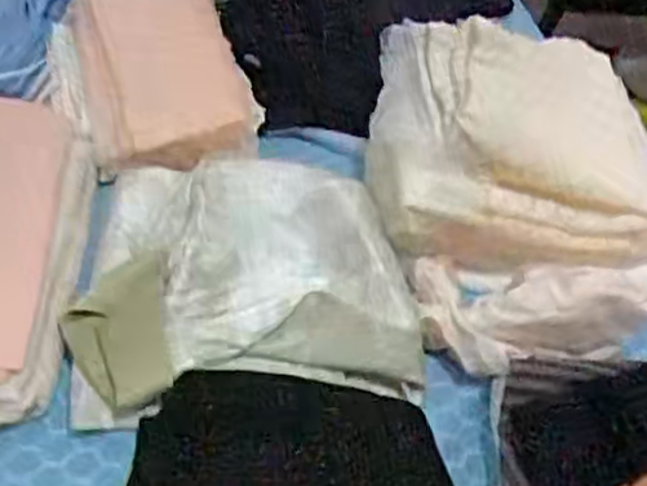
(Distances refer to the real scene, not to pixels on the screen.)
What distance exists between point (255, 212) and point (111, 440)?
21.0cm

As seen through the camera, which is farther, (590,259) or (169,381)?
(590,259)

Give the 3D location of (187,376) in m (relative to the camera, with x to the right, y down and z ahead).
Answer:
(-0.080, 0.079, 0.502)

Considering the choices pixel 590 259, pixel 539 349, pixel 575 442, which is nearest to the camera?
pixel 575 442

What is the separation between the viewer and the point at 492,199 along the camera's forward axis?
0.596 m

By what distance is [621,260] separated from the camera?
61.2cm

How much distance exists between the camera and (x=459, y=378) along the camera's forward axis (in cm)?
55.9

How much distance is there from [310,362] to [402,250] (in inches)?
5.24

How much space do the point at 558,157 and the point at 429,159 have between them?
0.328ft

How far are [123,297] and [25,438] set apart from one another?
112mm

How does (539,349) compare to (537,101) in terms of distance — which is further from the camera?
(537,101)

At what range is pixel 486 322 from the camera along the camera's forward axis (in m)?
0.553

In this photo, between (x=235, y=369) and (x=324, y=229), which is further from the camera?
(x=324, y=229)

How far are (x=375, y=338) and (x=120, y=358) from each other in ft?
0.516

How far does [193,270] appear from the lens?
1.897ft

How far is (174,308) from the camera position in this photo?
1.793 feet

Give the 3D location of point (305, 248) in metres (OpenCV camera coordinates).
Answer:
(-0.013, 0.004, 0.613)

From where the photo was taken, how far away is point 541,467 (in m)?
0.469

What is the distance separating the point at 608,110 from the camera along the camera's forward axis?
64.1cm

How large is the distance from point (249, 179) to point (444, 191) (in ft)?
0.515

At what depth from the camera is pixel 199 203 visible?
63.2 cm

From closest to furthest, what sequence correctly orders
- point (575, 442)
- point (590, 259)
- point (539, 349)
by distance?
point (575, 442)
point (539, 349)
point (590, 259)

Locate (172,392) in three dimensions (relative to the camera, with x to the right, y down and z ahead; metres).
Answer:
(-0.089, 0.088, 0.501)
